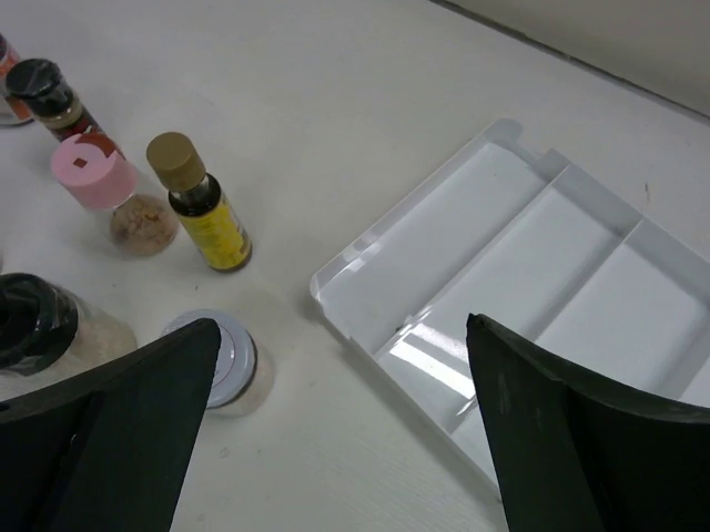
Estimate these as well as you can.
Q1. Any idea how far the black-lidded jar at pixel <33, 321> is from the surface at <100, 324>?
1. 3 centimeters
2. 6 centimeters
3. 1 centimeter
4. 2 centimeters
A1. 2

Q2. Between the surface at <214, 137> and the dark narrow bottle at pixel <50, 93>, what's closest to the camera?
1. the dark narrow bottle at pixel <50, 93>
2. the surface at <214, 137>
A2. 1

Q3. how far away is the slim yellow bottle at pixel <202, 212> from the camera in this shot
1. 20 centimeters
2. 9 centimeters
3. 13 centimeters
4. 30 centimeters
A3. 4

